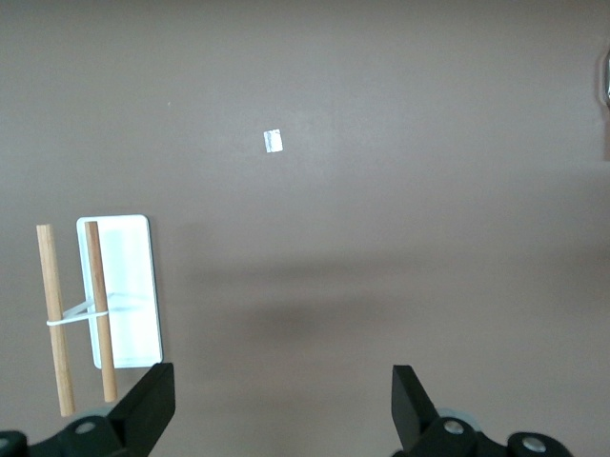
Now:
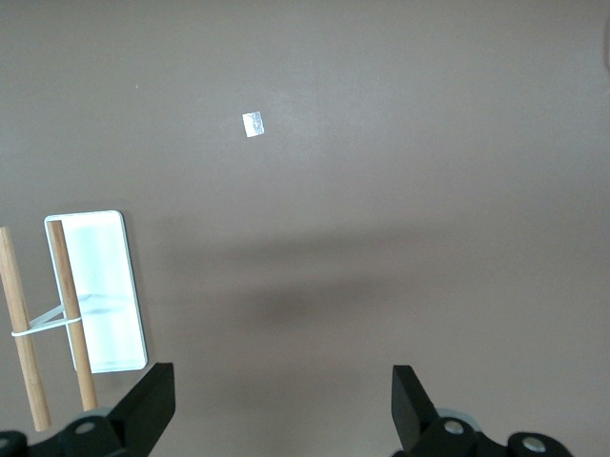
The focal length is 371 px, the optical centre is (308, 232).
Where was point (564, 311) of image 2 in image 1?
[561, 327]
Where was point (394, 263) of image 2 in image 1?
[399, 274]
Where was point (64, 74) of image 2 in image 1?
[105, 91]
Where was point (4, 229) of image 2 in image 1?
[48, 227]
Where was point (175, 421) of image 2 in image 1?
[184, 418]
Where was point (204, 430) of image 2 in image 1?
[212, 429]
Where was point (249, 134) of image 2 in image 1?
[268, 150]
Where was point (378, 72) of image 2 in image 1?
[389, 98]
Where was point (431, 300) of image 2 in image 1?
[433, 311]
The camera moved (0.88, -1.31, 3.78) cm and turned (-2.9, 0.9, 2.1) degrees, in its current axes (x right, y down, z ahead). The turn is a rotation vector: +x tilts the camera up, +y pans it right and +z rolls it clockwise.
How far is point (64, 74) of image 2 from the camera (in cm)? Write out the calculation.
Match in image 1: (105, 91)
Lens distortion: small
With the camera's turn undone = (105, 91) rotated by (2.9, -0.9, -2.1) degrees = (88, 76)
Disparity in x = 88 - 64 = 24 px
Pixels from centre = 88 - 308 = -220 px
Depth = (focal length * move right - pixels from centre * move ahead) / disparity = (371 * 0.88 - (-220) * 3.78) / 24 = (326.48 - (-831.6)) / 24 = 1158.08 / 24 = 48.3 cm
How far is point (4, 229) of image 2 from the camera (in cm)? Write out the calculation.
Match in image 1: (48, 227)
Lens distortion: small
With the camera's turn undone = (48, 227) rotated by (2.9, -0.9, -2.1) degrees = (39, 218)
Disparity in x = 39 - 4 = 35 px
Pixels from centre = 39 - 308 = -269 px
Depth = (focal length * move right - pixels from centre * move ahead) / disparity = (371 * 0.88 - (-269) * 3.78) / 35 = (326.48 - (-1016.82)) / 35 = 1343.3 / 35 = 38.4 cm
